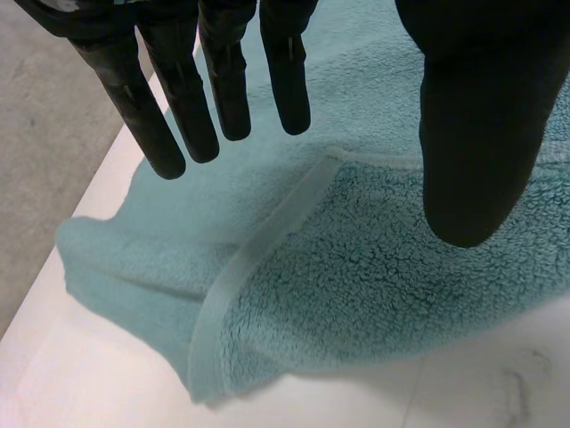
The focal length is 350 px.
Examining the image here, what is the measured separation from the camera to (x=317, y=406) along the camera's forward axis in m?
0.148

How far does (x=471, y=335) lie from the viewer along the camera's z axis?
0.400 ft

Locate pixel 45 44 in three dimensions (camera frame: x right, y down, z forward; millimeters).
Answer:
(-331, -238, 477)

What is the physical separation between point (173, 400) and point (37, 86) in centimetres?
48.1

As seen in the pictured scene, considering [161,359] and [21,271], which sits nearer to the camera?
[161,359]

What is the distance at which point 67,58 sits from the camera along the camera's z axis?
1.628 feet

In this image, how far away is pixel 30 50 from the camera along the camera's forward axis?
46.7cm

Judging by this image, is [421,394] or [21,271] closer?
[421,394]

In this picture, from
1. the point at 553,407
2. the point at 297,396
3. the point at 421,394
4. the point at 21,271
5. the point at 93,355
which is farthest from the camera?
the point at 21,271

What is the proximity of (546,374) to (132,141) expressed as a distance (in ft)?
1.689

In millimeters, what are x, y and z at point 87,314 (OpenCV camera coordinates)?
(-194, 95, 340)

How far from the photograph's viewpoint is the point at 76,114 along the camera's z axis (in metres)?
0.512

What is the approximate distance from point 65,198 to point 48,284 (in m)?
0.133

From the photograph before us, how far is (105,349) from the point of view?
0.945 ft

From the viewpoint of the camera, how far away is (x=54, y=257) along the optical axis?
1.598 feet

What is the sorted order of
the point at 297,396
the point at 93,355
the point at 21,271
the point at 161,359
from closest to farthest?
the point at 297,396, the point at 161,359, the point at 93,355, the point at 21,271

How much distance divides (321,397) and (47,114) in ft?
1.760

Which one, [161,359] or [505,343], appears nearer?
[505,343]

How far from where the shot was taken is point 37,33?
47.0 centimetres

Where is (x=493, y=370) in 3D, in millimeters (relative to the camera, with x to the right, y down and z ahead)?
(68, 50, 114)

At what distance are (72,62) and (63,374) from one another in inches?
16.70

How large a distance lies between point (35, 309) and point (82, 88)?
318mm

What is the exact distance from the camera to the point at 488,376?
114mm
